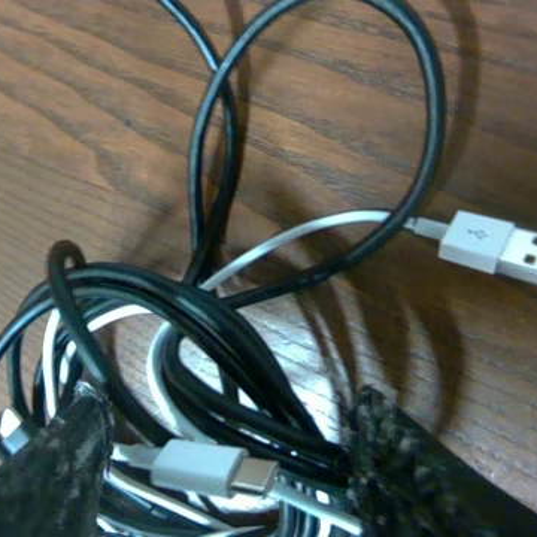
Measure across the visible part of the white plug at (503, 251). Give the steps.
Real span ≈ 1.3 cm
Opposite edges: (498, 272), (511, 223)
Span in pixels = √((511 - 498)² + (272 - 223)²) = 51 px
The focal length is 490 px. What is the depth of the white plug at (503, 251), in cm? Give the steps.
Distance = focal length · real span / span in pixels = 490 · 1.3 / 51 = 12.5 cm
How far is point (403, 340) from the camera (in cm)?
13.4
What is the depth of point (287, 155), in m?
0.15
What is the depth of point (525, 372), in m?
0.12
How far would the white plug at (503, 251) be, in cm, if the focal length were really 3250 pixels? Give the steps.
Distance = focal length · real span / span in pixels = 3250 · 1.3 / 51 = 82.8 cm
